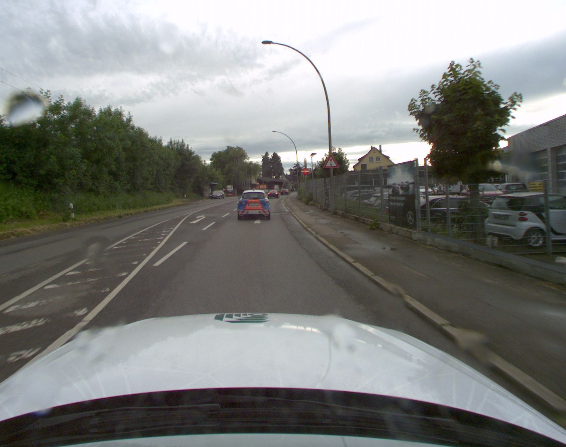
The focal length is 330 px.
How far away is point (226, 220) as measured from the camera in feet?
52.4

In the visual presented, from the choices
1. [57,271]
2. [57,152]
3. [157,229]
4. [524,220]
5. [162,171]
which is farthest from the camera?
[162,171]

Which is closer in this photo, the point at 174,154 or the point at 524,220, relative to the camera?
the point at 524,220

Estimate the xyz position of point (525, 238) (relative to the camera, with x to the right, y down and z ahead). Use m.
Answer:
(6.70, 0.35, 10.42)

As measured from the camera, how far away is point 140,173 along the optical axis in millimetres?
27976

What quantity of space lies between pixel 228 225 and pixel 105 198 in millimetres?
12681

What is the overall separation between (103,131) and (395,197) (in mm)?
19782

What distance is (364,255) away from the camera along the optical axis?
7379 millimetres

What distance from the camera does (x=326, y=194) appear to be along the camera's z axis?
70.9ft

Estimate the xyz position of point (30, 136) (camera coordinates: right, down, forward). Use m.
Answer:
(-13.02, -4.32, 14.69)

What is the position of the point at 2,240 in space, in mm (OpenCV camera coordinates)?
(-9537, 614, 9868)

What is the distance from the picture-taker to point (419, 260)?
22.7 feet

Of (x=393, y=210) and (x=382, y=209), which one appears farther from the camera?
(x=382, y=209)

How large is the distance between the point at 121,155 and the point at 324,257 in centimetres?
2297

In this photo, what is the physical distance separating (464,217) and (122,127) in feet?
93.1

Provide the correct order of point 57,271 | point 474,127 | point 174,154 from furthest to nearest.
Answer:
1. point 174,154
2. point 474,127
3. point 57,271

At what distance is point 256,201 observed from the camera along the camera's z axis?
15.9 m

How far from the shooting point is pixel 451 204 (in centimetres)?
919

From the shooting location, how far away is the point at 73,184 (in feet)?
60.3

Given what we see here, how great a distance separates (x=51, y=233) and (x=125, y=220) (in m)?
5.47

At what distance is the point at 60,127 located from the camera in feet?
53.6

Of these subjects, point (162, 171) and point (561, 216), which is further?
point (162, 171)

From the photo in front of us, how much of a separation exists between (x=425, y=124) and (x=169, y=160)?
34.1m
